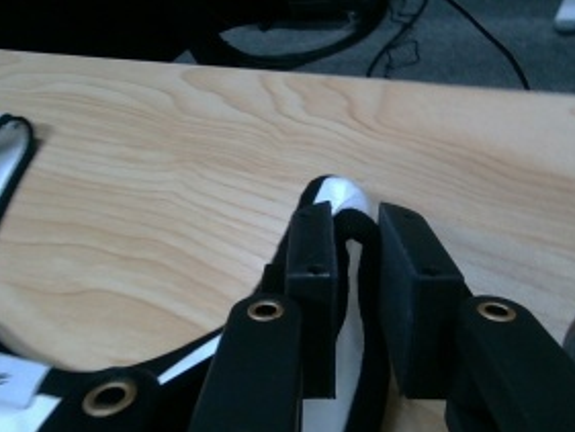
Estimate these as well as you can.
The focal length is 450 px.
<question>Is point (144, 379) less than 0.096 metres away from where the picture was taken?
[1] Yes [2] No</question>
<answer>[1]</answer>
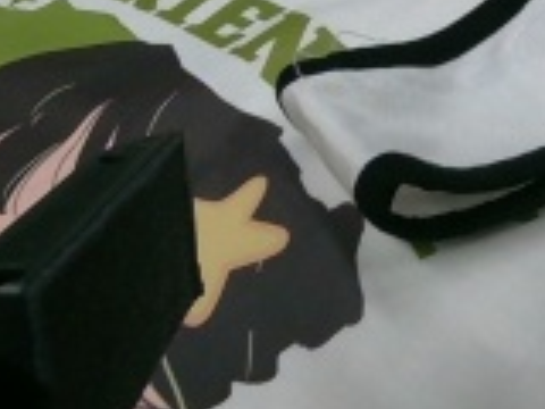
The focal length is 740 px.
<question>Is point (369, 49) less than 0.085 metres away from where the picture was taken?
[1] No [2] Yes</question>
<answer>[1]</answer>
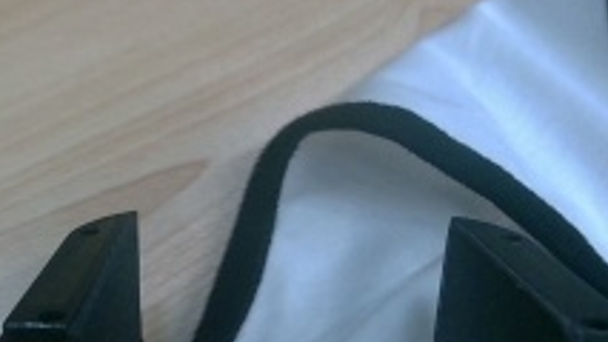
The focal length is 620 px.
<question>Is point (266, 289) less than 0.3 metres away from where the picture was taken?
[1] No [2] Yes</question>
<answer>[2]</answer>
